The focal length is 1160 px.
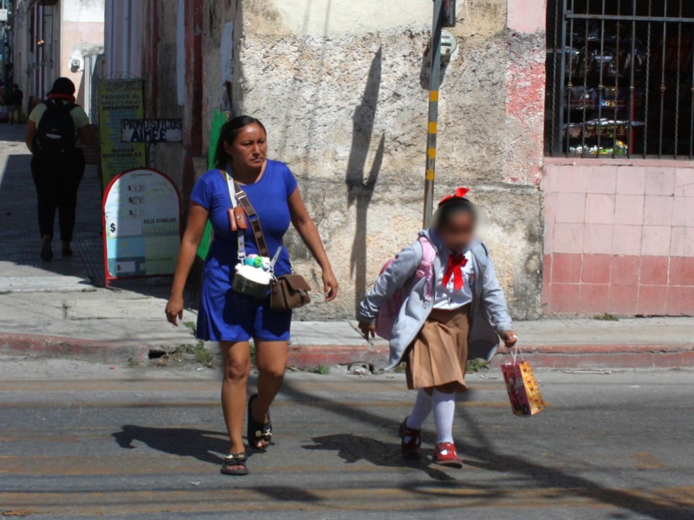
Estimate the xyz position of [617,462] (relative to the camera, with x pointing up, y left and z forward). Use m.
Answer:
(-1.09, -1.45, 6.22)

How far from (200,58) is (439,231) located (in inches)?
264

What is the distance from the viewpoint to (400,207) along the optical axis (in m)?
9.69

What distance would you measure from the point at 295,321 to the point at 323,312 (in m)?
0.25

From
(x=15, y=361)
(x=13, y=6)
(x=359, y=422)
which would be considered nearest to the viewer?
(x=359, y=422)

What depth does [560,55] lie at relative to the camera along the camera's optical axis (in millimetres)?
10167

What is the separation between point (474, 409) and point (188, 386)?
195 centimetres

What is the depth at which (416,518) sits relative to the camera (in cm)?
516

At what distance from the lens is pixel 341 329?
9.38 metres

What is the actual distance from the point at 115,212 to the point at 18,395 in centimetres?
375

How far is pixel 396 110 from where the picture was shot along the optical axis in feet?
31.6

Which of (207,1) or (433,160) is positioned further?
(207,1)

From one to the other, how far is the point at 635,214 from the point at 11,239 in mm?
7414

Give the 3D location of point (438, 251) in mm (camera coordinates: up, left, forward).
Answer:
(43, -455, 5800)

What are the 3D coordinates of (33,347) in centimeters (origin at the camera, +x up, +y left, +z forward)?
(-66, 236, 869)

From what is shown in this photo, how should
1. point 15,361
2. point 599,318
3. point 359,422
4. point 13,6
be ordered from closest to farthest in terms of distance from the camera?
point 359,422 < point 15,361 < point 599,318 < point 13,6

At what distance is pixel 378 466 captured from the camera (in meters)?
6.02

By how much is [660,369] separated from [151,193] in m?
4.98

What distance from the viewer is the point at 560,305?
10.2 meters

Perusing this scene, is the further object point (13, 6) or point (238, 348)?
point (13, 6)

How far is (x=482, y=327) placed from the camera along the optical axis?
235 inches

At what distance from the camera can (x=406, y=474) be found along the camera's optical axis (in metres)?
5.88
